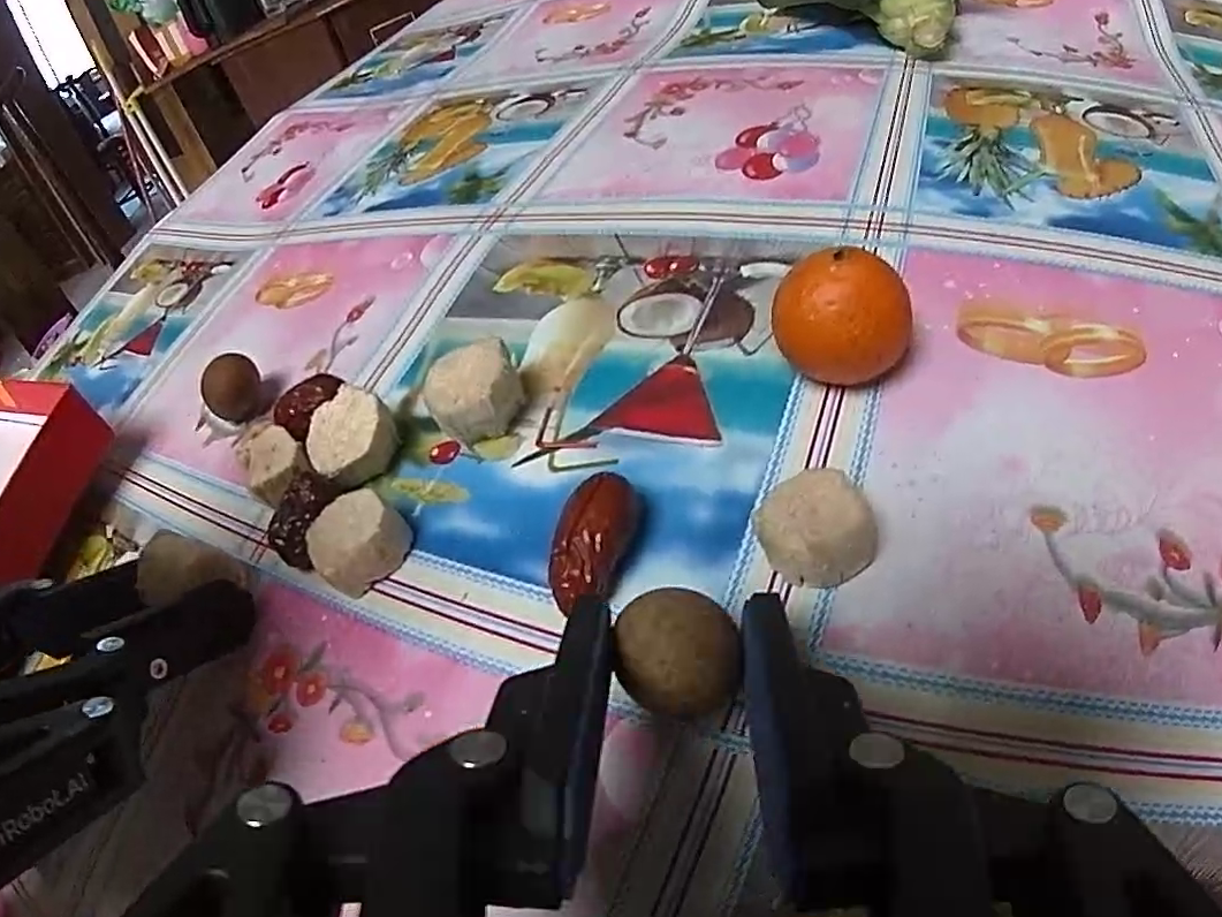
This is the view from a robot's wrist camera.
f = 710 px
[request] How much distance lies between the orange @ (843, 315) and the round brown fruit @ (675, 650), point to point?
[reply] ~8.3 cm
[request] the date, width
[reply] ~1.6 cm
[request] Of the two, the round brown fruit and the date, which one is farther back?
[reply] the date
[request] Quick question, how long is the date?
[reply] ~3.1 cm
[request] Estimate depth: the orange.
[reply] ~15.3 cm
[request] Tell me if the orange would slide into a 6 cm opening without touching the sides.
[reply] yep
